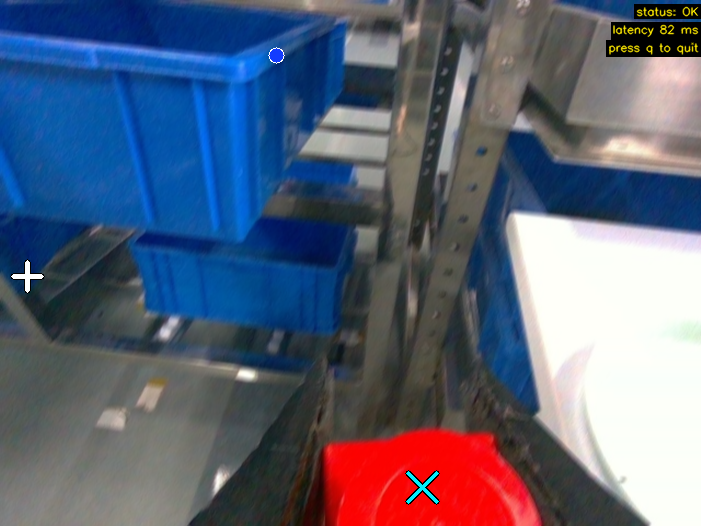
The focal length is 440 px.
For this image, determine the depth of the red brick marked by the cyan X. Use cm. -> 6.2
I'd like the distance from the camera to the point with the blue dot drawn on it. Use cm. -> 38.4
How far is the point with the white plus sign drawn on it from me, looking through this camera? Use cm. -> 81.4
